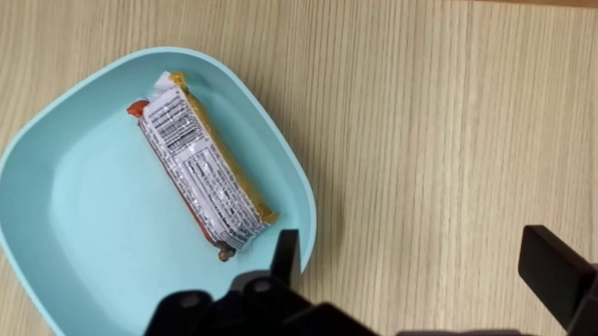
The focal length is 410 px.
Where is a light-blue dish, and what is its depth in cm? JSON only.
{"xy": [110, 219], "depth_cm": 28.6}
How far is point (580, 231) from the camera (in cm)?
27.5
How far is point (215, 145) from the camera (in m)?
0.26
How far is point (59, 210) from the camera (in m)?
0.29
